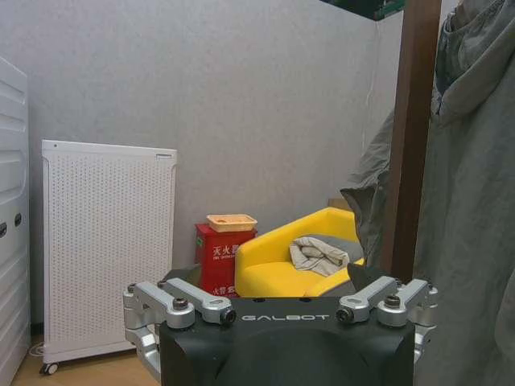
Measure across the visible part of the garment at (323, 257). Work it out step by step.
Actual size ~ 18.8 cm
Edge pixels: (320, 273), (329, 236)
Apparent size = sqrt((329 - 320)**2 + (273 - 236)**2) = 38 px
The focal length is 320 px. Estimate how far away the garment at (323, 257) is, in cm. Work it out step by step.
Distance from the camera = focal length * actual size / apparent size = 320 * 18.8 / 38 = 158.3 cm
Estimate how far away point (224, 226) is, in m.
1.602
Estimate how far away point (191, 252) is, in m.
1.759
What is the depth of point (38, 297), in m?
1.433
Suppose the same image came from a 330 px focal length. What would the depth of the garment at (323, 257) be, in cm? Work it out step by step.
Distance from the camera = focal length * actual size / apparent size = 330 * 18.8 / 38 = 163.3 cm
